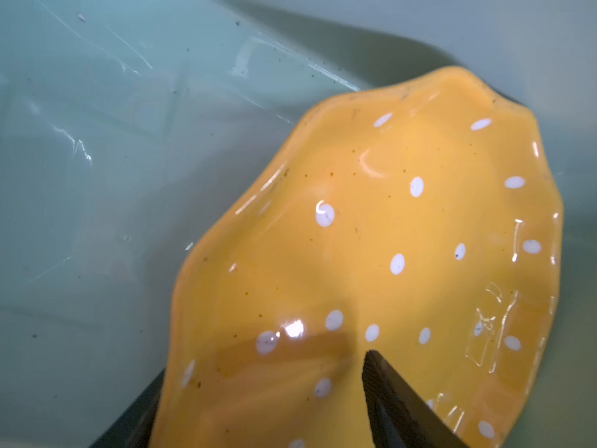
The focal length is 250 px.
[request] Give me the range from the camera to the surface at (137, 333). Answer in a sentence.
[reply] That's 4.3 inches.
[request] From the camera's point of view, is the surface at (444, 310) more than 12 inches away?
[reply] no
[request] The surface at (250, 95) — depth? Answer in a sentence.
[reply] The surface at (250, 95) sits about 4.1 inches away.
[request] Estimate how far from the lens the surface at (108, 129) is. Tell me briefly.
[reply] Estimated at 3.7 inches.
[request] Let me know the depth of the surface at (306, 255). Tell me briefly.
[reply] Approximately 3.9 inches.
